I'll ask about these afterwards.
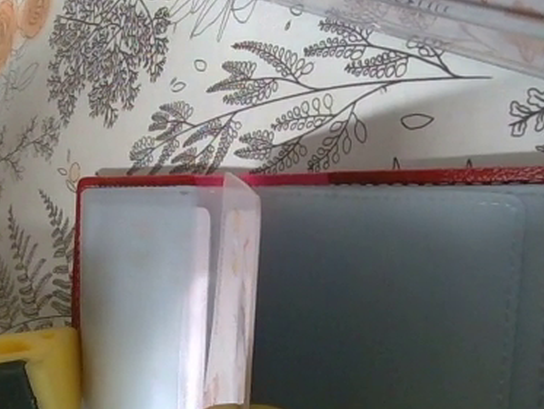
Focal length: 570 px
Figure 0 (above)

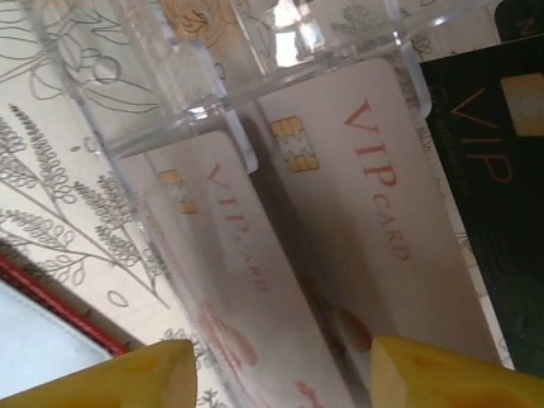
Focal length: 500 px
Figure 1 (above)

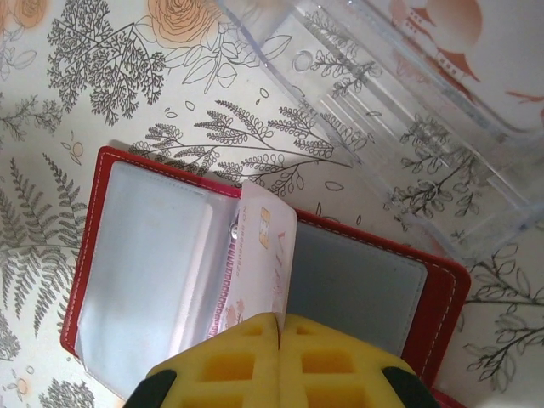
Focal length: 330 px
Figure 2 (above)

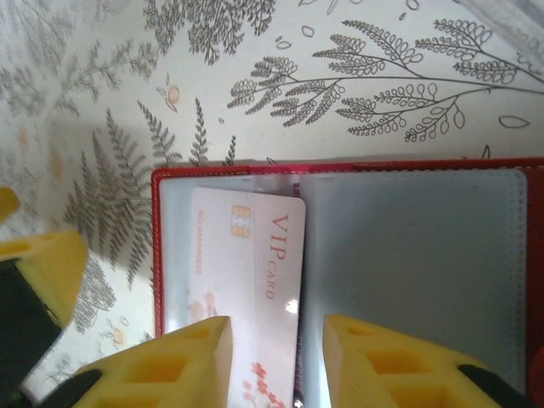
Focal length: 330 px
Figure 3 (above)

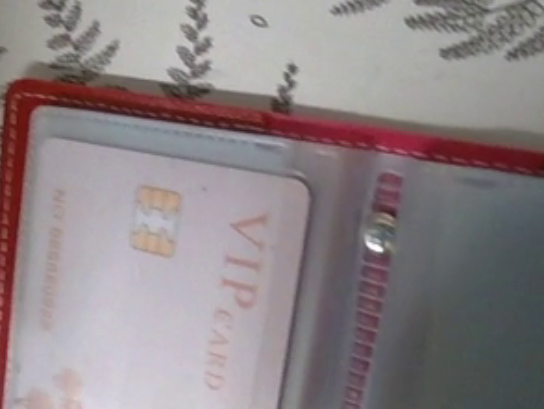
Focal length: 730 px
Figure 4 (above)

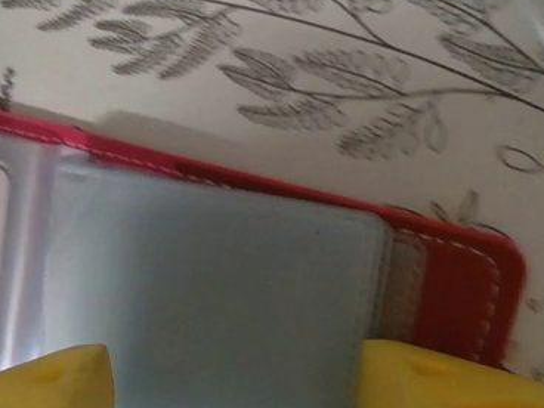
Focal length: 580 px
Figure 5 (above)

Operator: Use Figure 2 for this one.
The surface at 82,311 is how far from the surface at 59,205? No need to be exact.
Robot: 6 cm
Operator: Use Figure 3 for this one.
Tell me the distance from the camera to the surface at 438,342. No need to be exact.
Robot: 9 cm
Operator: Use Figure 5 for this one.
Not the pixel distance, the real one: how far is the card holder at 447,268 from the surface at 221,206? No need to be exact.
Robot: 4 cm
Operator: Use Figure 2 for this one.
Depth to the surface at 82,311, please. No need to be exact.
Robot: 16 cm
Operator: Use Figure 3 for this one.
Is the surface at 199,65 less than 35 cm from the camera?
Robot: Yes
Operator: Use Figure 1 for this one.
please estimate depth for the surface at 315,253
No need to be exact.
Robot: 10 cm
